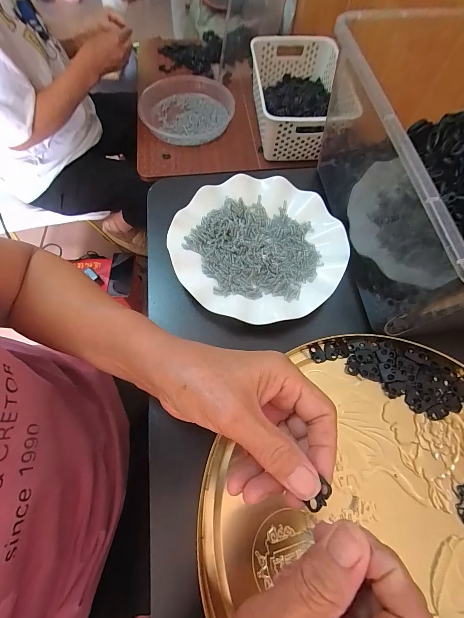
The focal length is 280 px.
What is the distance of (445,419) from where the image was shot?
257 mm

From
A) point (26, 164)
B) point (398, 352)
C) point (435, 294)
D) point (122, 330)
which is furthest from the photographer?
point (26, 164)

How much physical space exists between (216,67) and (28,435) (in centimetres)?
107.4

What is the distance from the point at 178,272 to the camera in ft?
0.943

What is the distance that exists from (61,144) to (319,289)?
81.2 centimetres

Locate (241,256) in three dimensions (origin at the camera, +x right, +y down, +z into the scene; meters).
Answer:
(0.010, -0.056, 0.305)

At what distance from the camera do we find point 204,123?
74.0cm

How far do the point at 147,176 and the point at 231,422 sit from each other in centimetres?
65.7

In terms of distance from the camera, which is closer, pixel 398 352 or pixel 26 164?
pixel 398 352

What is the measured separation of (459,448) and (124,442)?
35.0 centimetres

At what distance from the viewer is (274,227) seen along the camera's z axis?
328mm

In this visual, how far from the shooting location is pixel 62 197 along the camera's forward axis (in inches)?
30.99

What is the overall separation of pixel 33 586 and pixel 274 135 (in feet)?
2.544

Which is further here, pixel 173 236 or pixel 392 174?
pixel 392 174

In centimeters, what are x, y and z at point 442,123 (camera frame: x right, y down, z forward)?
(25.9, -22.8, 34.9)

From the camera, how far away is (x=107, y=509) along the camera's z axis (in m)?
0.301

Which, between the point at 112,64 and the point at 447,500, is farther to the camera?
the point at 112,64

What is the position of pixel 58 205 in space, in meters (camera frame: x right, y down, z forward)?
(-0.488, -0.293, 0.802)

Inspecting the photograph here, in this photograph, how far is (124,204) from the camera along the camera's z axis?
84.8 cm

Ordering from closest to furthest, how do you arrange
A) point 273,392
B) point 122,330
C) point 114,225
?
point 273,392 < point 122,330 < point 114,225

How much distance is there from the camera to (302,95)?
722 millimetres

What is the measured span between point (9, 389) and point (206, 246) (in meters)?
0.210

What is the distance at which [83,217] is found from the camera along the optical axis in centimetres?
84.5
